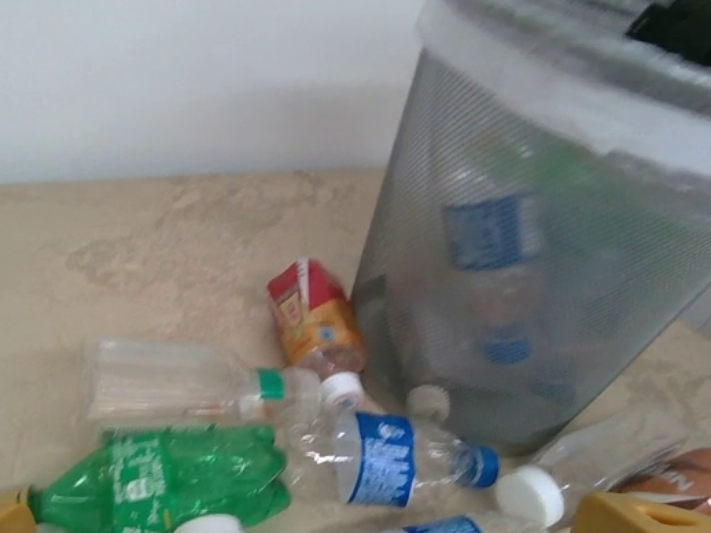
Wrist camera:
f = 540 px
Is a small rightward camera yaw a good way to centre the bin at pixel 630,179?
yes

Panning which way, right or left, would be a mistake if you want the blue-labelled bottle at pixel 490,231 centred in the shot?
left

